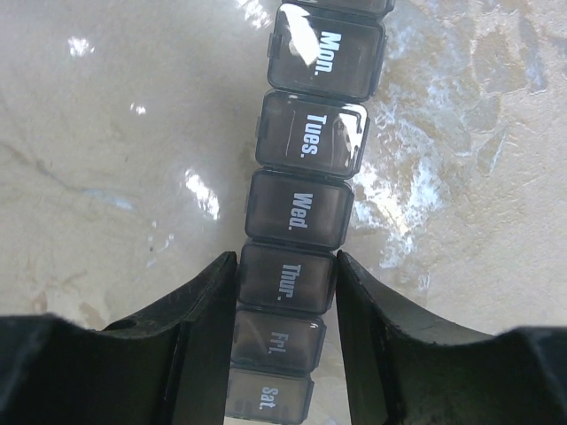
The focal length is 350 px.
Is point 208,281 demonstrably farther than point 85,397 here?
Yes

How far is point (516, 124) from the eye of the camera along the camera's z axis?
162mm

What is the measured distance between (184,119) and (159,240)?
0.06m

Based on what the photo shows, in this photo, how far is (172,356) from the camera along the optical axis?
0.06 m

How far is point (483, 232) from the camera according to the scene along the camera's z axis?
17.6cm

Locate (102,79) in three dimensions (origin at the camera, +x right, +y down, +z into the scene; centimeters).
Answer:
(-8.1, -6.0, 14.9)

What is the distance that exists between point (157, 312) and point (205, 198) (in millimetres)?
88

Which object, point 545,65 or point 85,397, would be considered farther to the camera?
point 545,65

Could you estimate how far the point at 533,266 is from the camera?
0.18 meters

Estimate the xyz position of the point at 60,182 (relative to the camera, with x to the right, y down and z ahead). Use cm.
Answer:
(-10.6, -1.6, 16.0)

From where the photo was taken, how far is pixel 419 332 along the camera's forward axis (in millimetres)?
68

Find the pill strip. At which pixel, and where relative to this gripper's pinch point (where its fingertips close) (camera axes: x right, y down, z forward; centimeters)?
(301, 212), offset (0.6, -2.0, -1.6)

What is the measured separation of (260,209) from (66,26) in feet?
0.37

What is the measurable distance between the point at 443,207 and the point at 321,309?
0.265ft

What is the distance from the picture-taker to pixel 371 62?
119 millimetres

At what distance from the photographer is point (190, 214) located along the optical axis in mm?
166

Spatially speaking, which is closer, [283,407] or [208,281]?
[208,281]

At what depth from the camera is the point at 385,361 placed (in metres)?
0.07
